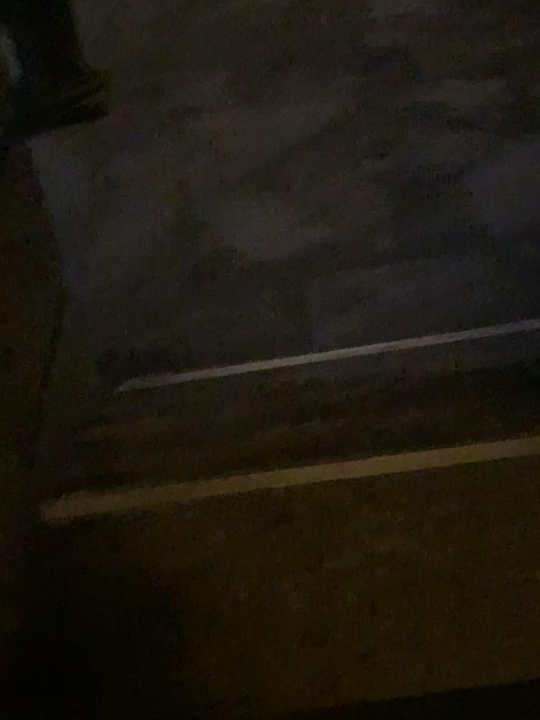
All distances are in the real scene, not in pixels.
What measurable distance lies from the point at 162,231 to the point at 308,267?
33.8 inches

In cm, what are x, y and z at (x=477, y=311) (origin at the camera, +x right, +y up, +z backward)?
(79, 19, -365)

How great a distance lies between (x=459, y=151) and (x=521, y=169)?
0.38 m

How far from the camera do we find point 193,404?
2.87 m

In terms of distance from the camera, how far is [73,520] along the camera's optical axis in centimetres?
197

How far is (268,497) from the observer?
194 centimetres

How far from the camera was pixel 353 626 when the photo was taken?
166 centimetres

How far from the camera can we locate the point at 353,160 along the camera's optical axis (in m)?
4.91

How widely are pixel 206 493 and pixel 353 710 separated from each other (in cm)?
61

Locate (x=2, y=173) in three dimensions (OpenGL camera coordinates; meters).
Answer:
(-0.67, 0.47, -2.35)

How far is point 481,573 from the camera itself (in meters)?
1.72

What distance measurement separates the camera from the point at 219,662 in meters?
1.63

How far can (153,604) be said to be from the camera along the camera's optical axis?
69.2 inches

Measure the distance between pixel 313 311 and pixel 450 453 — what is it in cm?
189

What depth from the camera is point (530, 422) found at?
218 cm

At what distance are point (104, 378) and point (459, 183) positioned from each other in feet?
6.91

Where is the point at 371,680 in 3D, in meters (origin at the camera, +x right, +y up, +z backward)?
(0.17, -0.53, -1.57)
